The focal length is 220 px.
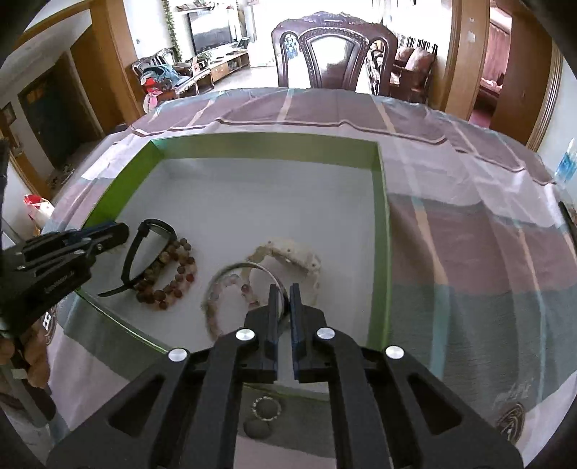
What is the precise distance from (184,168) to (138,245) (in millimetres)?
119

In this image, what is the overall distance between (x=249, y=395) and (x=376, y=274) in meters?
0.132

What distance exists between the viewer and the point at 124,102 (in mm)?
2108

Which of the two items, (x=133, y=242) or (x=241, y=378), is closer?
(x=241, y=378)

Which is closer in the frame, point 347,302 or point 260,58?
point 347,302

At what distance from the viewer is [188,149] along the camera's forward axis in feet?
0.789

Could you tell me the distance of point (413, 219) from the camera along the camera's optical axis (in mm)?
216

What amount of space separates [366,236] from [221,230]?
14.6 cm

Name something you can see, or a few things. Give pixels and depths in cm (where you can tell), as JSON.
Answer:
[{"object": "black bangle", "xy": [144, 249]}, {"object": "cream bracelet", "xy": [289, 253]}, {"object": "silver hoop", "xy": [231, 269]}, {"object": "checked tablecloth", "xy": [469, 253], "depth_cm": 18.3}, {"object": "brown bead bracelet", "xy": [171, 280]}]

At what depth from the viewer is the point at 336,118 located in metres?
0.359

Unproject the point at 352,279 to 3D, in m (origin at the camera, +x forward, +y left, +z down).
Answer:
(0.183, -0.058, 0.039)

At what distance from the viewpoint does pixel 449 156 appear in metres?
0.273

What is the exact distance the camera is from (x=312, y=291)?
0.158 metres

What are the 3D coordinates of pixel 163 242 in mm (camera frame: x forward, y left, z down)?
(224, 137, 9)

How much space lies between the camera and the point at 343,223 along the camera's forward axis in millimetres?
217

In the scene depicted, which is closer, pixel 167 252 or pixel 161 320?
pixel 161 320

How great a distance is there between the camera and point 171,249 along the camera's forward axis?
0.207 metres

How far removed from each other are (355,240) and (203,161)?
198mm
